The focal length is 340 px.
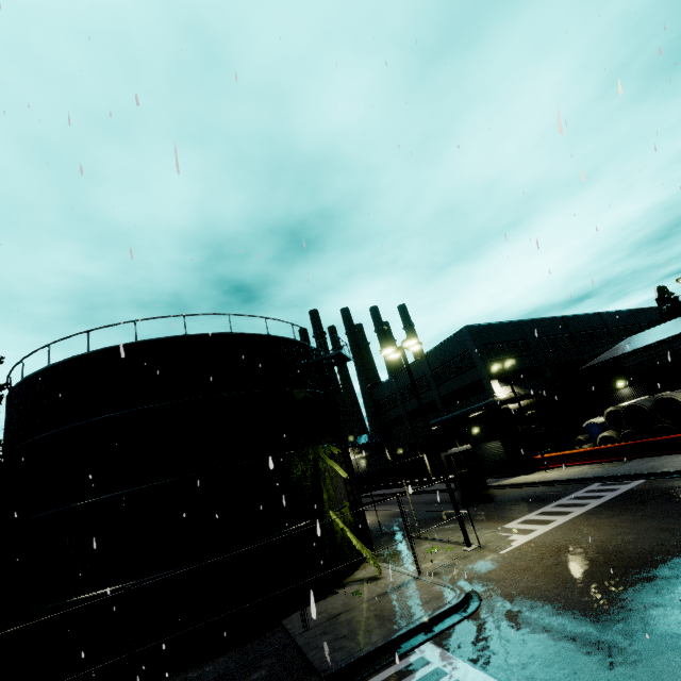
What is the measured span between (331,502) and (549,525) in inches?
406

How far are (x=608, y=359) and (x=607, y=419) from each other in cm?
741

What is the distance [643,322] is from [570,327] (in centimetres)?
1640

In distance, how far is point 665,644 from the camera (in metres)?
6.91

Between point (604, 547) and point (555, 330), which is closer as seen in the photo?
point (604, 547)

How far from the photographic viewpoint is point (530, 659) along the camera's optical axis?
7.55m

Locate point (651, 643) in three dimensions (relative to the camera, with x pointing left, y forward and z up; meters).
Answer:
(-6.43, 7.04, -6.25)

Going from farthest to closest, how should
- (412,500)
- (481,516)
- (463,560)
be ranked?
(412,500) → (481,516) → (463,560)

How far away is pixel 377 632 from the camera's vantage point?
9977 mm

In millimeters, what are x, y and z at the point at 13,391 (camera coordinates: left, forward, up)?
(15585, 16219, -2407)

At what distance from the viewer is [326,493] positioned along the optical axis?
54.2 ft

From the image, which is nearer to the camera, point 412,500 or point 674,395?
point 674,395

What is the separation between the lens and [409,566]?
50.2 ft

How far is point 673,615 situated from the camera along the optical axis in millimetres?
7672

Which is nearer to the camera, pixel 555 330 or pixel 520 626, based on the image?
pixel 520 626

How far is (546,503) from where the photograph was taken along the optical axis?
19.8 metres

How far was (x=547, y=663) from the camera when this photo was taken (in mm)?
7281

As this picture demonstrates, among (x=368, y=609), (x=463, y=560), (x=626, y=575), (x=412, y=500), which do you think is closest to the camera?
(x=626, y=575)

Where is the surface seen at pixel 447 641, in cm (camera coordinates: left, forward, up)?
(-285, 909, -802)

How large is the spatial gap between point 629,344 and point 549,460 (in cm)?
1652

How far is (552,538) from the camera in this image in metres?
14.2

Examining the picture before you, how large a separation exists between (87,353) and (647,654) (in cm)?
1994

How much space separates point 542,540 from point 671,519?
180 inches
